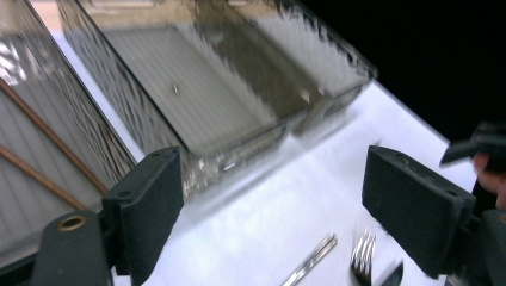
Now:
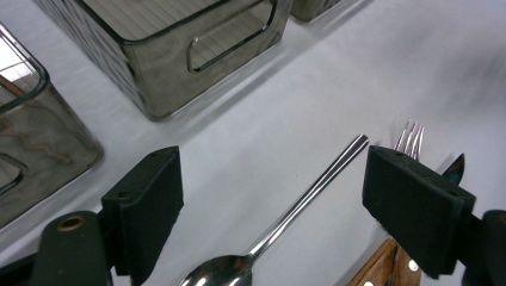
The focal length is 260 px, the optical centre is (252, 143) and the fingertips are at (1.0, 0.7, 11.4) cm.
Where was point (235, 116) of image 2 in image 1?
[240, 206]
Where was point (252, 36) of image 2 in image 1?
[263, 149]
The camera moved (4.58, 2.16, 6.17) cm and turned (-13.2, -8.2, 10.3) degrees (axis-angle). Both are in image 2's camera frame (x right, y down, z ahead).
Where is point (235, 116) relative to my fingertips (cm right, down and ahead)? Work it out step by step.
In image 1: (240, 206)
Lens distortion: small
Corrected for the turn = (240, 206) rotated by (13.2, 8.2, -10.3) degrees = (283, 143)
Shift in x = 283 - 235 = 48 px
Pixels from centre = 283 - 252 = 31 px
Depth = (focal length × move right - pixels from centre × move ahead) / shift = (260 × 4.58 - 31 × 6.17) / 48 = (1190.8 - 191.27) / 48 = 999.53 / 48 = 20.8 cm
Right of the camera = (x - centre x) × depth / focal length = (235 - 252) × 20.8 / 260 = -1.4 cm
Down from the camera = (y - centre y) × depth / focal length = (116 - 143) × 20.8 / 260 = -2.2 cm
From the fingertips = (right, down, depth) - fingertips = (-1.4, -2.2, 20.8) - (1.0, 0.7, 11.4) = (-2.4, -2.9, 9.4) cm
Would closing now pinch that exact spot? no
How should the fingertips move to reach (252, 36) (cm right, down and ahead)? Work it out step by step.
In image 1: (263, 149)
Lens distortion: small
Corrected for the turn = (263, 149) rotated by (13.2, 8.2, -10.3) degrees = (297, 82)
Shift in y = 82 - 36 = 46 px
Pixels from centre = 82 - 143 = -61 px
Depth = (focal length × move down - pixels from centre × move ahead) / shift = (260 × 2.16 - (-61) × 6.17) / 46 = (561.6 - (-376.37)) / 46 = 937.97 / 46 = 20.4 cm
Right of the camera = (x - centre x) × depth / focal length = (252 - 252) × 20.4 / 260 = 0.0 cm
Down from the camera = (y - centre y) × depth / focal length = (36 - 143) × 20.4 / 260 = -8.4 cm
From the fingertips = (right, down, depth) - fingertips = (0.0, -8.4, 20.4) - (1.0, 0.7, 11.4) = (-1.0, -9.1, 9.0) cm
Would closing now pinch that exact spot? no
